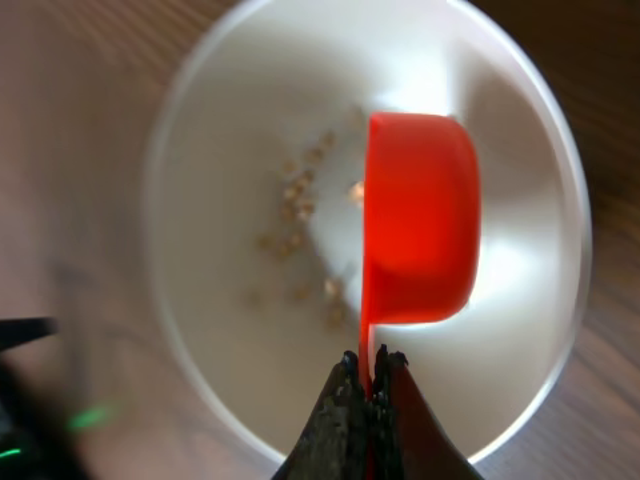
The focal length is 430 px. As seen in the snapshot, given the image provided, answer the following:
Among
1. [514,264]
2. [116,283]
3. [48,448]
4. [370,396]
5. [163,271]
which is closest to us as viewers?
[370,396]

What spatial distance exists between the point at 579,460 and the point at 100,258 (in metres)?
0.395

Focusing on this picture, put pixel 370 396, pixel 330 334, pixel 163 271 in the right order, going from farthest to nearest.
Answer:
pixel 330 334, pixel 163 271, pixel 370 396

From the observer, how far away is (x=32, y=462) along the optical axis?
0.471 metres

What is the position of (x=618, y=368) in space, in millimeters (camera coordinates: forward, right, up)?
(183, 134, -58)

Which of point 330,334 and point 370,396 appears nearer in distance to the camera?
point 370,396

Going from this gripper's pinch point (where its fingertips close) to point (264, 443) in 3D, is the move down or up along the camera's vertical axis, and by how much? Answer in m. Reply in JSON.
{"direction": "down", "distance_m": 0.043}

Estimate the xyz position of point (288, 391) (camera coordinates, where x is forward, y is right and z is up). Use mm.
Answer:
(187, -13, -65)

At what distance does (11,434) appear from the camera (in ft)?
1.585

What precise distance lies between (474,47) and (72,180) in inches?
16.00

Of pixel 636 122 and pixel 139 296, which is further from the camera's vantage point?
pixel 139 296

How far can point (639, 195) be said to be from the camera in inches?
6.77

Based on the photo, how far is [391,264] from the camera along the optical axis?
0.301ft

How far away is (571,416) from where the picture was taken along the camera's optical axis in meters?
0.196

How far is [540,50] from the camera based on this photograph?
7.39 inches

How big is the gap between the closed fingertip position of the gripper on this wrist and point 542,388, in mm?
51

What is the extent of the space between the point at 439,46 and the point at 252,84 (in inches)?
3.20

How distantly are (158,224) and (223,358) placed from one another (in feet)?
0.209

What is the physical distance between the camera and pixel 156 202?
188 millimetres

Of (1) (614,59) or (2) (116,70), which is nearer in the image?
(1) (614,59)

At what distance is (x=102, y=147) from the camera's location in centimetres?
38.9

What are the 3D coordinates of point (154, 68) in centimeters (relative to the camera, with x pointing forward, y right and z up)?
(34.0, -12.6, 13.1)

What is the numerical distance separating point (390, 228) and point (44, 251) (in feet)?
1.560

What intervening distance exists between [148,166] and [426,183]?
0.309m

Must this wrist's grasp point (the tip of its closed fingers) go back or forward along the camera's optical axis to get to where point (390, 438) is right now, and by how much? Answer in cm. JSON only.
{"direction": "back", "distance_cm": 3.2}

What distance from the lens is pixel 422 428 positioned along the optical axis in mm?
63

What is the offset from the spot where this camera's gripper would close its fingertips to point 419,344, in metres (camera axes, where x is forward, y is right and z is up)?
(0.100, 0.038, -0.014)
